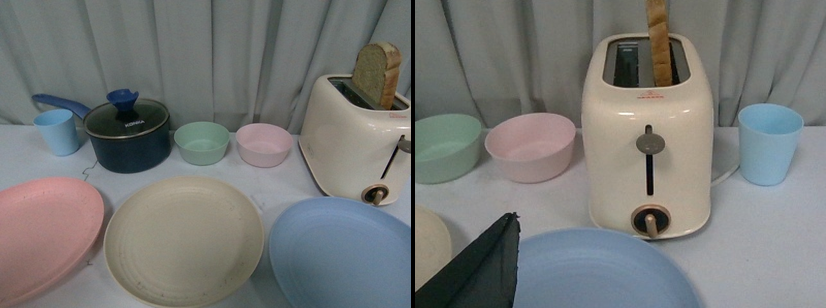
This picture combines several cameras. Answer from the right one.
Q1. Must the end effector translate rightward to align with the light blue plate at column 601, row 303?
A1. Nope.

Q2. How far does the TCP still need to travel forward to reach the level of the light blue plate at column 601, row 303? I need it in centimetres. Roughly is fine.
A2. Around 16 centimetres.

